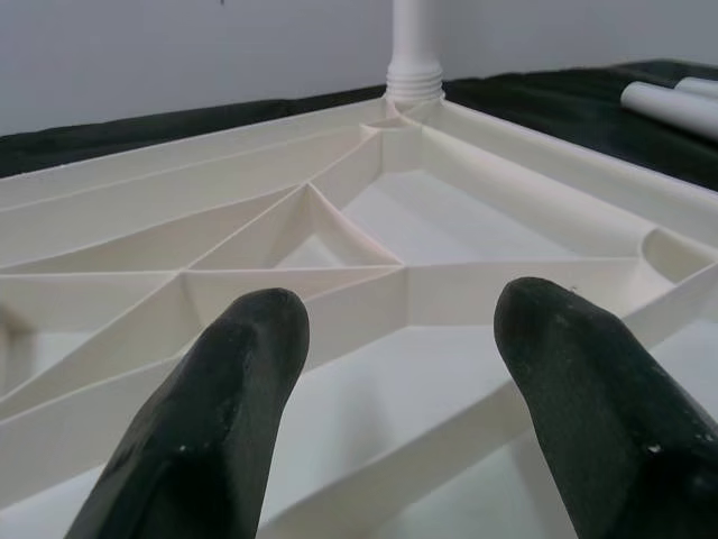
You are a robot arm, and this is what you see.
> How far does the camera sit from the spot at <563, 272>?
1. 5 inches 2. 8 inches
2. 8 inches
> Does the spot at <42, 330> lie beyond 5.6 inches of the camera?
1. No 2. Yes
2. Yes
> The spot at <477, 202> vs the spot at <433, 523>: is the first one nearer the camera?
1. No 2. Yes
1. No
> Please report the distance between the lens and the spot at <376, 517>.
1. 5 inches 2. 11 inches
1. 5 inches
> For this image, is the camera closer to the spot at <202, 231> or not, when compared with the spot at <119, 390>?
1. Yes 2. No
2. No
> Now find how far the spot at <563, 272> is from the spot at <477, 202>.
1. 10 inches 2. 5 inches
2. 5 inches
